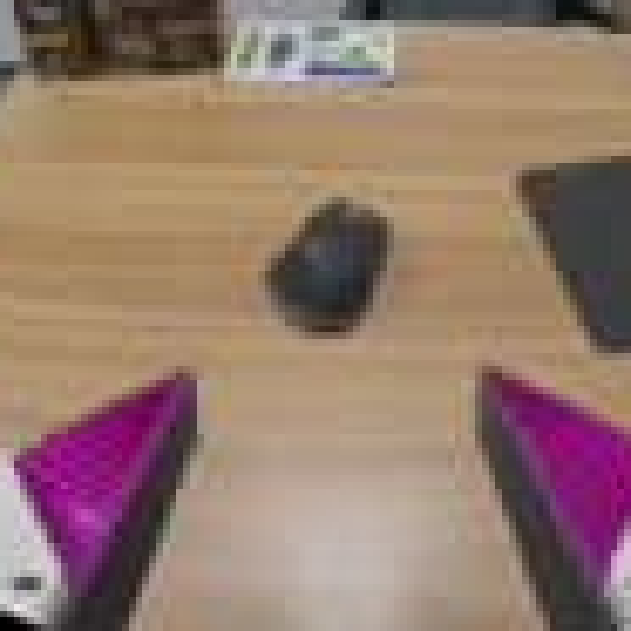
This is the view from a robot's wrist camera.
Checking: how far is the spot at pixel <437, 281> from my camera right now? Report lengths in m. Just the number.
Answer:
0.460
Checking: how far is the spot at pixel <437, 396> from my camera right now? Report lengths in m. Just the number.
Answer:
0.402
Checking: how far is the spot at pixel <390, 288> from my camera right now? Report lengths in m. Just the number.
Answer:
0.458
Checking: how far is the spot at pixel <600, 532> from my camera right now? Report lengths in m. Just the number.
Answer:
0.094
